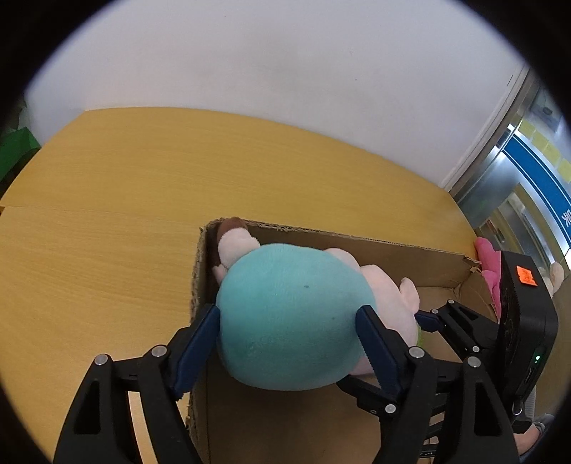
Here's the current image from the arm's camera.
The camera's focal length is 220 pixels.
(1) Give me the range from the camera to the spot at x=201, y=146.
Solution: 37.2cm
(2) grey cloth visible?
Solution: nope
(3) What distance separates the spot at x=419, y=117 from the spot at x=220, y=77?
Solution: 60.2cm
